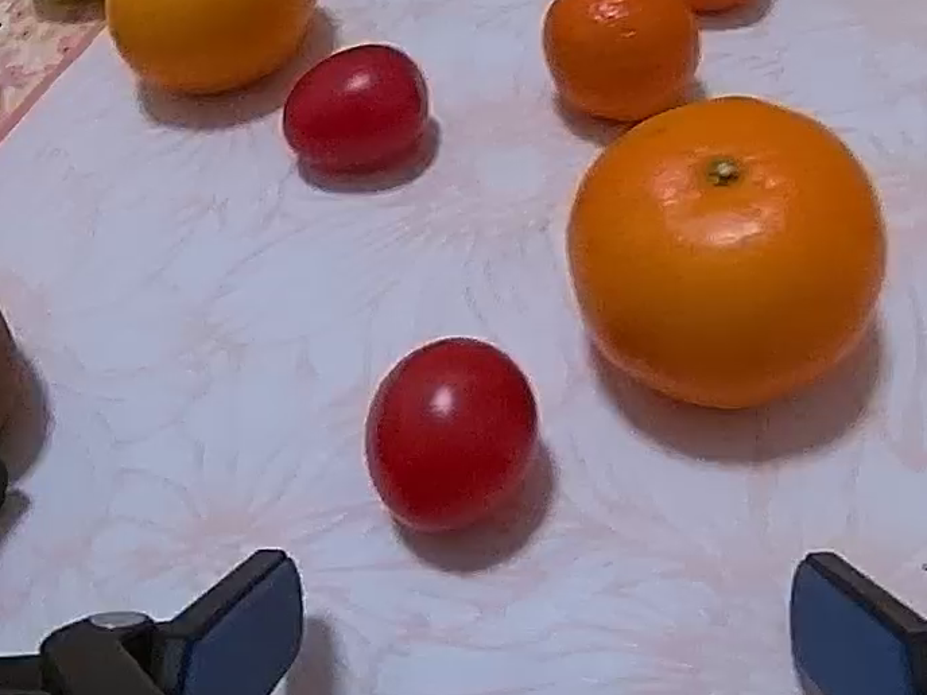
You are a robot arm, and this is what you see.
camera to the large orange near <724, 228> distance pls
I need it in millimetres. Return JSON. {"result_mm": 162}
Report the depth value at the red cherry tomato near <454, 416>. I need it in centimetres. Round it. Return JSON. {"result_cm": 16}
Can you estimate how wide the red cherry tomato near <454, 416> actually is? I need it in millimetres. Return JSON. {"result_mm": 29}
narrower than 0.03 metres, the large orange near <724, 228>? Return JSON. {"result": false}
